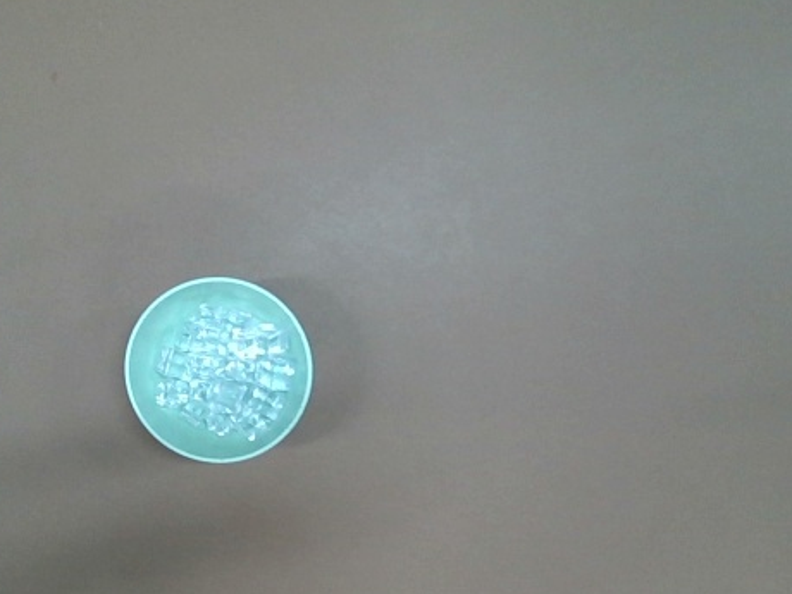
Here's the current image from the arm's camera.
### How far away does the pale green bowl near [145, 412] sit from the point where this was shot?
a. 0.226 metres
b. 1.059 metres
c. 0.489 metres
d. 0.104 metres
c.

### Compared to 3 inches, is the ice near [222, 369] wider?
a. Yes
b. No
a.

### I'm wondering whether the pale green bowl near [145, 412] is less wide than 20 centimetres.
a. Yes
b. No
a.

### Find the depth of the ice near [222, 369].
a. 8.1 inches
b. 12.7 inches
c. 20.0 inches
c.

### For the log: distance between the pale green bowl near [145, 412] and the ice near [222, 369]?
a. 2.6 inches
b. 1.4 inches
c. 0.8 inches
a.

